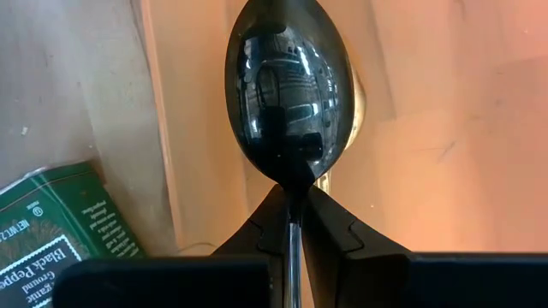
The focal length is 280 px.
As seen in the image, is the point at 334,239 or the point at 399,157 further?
the point at 399,157

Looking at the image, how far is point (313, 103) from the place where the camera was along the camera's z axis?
0.09 m

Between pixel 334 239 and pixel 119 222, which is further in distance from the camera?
pixel 119 222

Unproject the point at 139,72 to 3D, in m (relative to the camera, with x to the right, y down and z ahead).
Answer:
(-0.065, -0.039, 0.135)

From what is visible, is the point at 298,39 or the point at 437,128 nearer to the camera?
the point at 298,39

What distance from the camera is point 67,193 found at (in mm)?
116

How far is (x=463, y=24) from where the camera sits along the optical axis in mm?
129

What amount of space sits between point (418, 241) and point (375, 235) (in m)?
0.09

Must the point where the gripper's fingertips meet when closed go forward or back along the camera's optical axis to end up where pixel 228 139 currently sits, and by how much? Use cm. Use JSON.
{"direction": "forward", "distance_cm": 2.8}

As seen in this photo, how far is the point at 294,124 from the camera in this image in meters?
0.09

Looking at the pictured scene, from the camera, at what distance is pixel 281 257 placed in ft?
0.19

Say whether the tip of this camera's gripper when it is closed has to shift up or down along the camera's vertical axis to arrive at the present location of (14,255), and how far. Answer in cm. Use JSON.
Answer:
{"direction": "down", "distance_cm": 2.3}

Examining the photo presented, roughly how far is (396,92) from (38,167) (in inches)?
7.15

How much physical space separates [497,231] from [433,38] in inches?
3.95

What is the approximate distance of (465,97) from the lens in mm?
132

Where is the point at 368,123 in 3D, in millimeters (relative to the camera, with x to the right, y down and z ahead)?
(46, -14, 135)

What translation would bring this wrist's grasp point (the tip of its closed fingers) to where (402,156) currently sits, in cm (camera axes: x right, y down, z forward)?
(5.3, -1.6, 2.7)

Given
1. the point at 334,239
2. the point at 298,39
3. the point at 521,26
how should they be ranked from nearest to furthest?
the point at 334,239
the point at 298,39
the point at 521,26

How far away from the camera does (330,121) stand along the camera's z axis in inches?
3.68

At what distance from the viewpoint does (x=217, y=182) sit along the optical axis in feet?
0.46

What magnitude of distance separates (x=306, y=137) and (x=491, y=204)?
0.365 ft

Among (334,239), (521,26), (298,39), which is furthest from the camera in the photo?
(521,26)

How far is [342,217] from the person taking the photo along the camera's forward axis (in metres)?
0.08

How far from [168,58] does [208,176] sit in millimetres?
60

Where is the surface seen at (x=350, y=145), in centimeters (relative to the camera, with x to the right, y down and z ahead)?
(3.8, -0.3, 13.6)

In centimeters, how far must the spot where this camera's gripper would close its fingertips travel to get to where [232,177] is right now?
4.3
